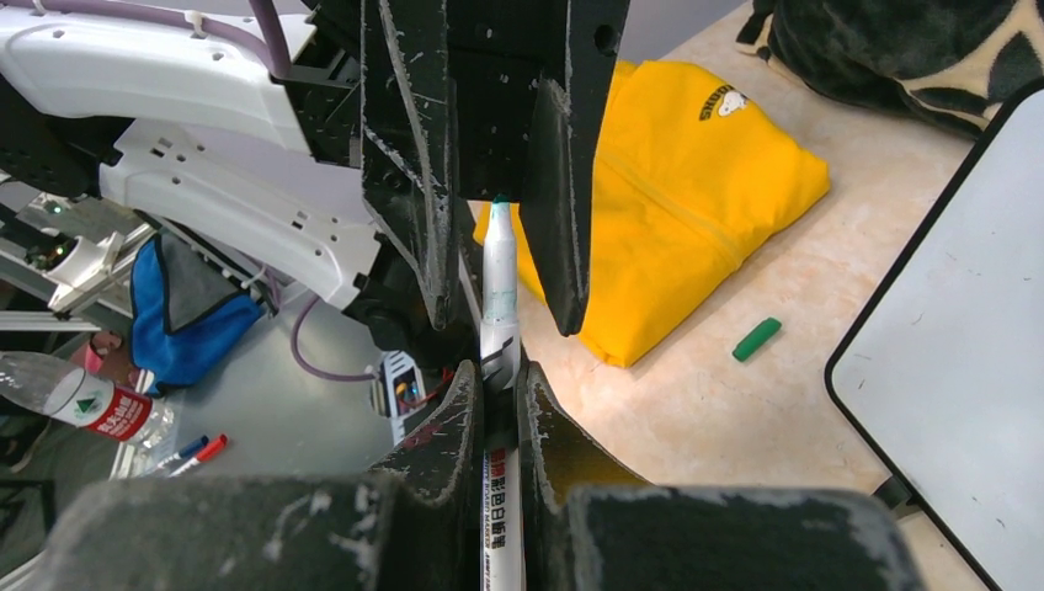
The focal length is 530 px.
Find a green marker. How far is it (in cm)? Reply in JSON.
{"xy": [766, 329], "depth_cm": 40.9}
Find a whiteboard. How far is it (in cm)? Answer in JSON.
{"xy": [937, 362], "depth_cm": 27.8}
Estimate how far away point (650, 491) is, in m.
0.033
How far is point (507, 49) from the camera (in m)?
0.154
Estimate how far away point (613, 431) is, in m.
0.431
